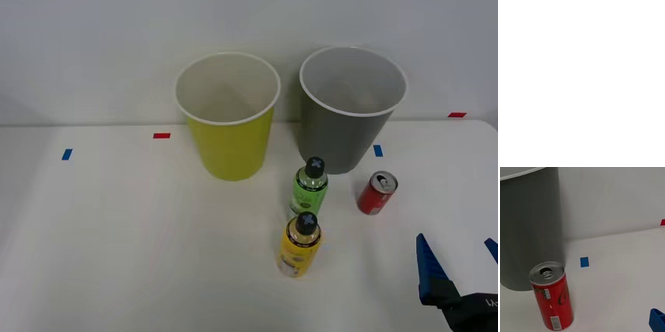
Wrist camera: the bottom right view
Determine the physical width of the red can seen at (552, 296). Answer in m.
Just about 0.049 m.
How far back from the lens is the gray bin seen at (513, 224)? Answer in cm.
Approximately 34.8 cm.
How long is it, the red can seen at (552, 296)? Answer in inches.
I'd guess 4.4 in.
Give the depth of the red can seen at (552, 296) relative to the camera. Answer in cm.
Roughly 30.2 cm.
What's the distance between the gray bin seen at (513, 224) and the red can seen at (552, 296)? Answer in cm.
Approximately 13.4 cm.
